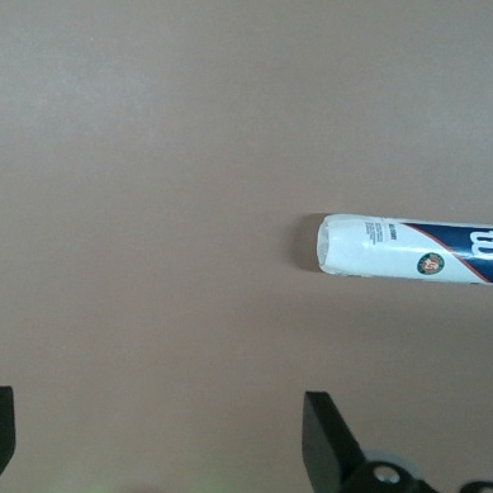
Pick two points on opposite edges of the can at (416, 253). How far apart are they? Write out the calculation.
Real size ≈ 6.7 cm
Opposite edges: (415, 277), (419, 220)
Size in pixels = √((419 - 415)² + (277 - 220)²) = 57 px
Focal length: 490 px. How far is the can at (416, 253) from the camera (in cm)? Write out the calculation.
Distance from the camera = focal length · real size / size in pixels = 490 · 6.7 / 57 = 57.6 cm
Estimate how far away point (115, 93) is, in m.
0.619
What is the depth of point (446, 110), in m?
0.605
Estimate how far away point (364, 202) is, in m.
0.626
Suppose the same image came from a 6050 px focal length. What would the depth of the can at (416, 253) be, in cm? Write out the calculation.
Distance from the camera = focal length · real size / size in pixels = 6050 · 6.7 / 57 = 711.1 cm
